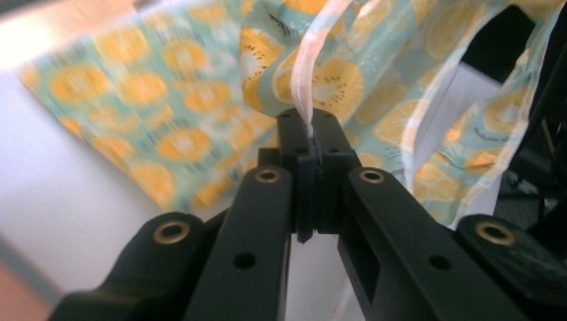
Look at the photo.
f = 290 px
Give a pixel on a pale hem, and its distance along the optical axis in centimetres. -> (304,86), 10.1 centimeters
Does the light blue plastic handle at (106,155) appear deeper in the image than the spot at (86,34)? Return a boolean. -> Light blue plastic handle not visible.
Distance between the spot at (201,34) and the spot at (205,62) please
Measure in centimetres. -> 4.3
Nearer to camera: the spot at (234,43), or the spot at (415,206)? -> spot at (415,206)
